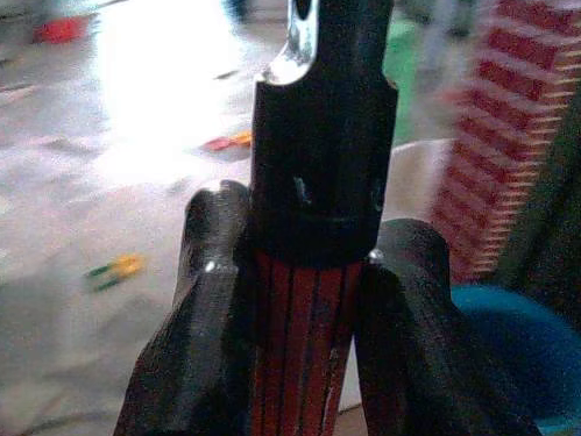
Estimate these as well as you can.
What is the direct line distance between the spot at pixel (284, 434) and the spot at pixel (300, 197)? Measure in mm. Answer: 58 millimeters
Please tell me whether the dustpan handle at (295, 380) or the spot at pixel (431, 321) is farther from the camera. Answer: the dustpan handle at (295, 380)
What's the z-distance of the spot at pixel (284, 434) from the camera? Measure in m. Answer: 0.100 meters
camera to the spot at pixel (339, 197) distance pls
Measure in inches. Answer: 2.8 inches
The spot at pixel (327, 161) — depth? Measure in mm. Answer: 67 millimeters
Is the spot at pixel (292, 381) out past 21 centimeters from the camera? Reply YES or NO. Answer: NO
